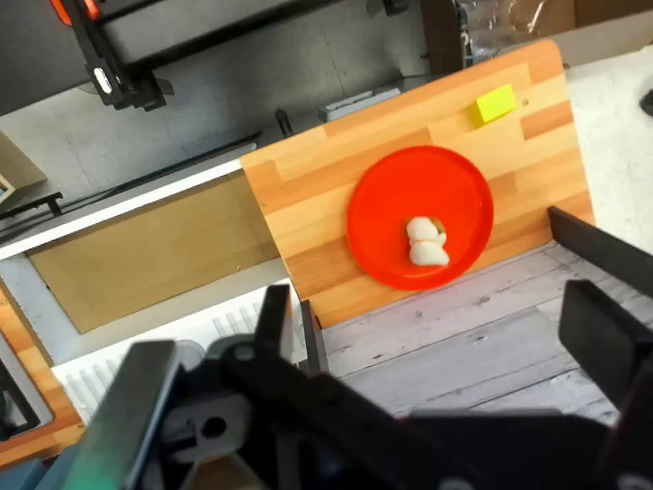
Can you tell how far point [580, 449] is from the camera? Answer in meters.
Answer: 0.085 m
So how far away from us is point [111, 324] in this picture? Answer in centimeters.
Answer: 72.8 cm
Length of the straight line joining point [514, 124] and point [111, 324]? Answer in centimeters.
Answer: 60.6 cm
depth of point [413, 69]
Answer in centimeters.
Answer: 108.9 cm
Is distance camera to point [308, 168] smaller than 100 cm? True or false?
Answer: True
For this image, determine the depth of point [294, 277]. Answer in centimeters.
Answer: 63.7 cm
